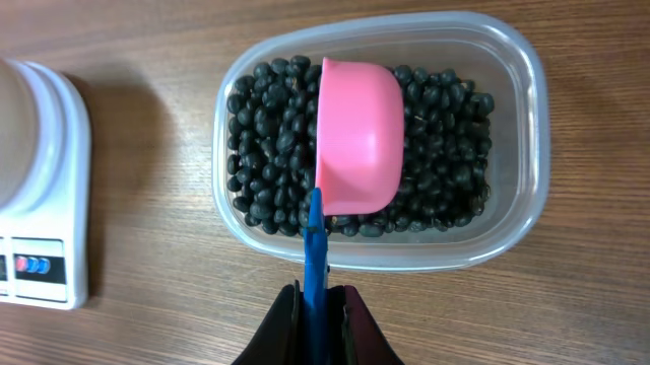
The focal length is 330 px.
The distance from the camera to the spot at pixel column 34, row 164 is 26.4 cm.
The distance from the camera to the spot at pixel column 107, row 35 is 30.6 cm.
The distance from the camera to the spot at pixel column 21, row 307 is 31.5 cm.
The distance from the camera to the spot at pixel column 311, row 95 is 17.0 cm.
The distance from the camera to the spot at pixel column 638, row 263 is 18.2 cm.
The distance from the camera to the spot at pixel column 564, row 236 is 19.3 cm.
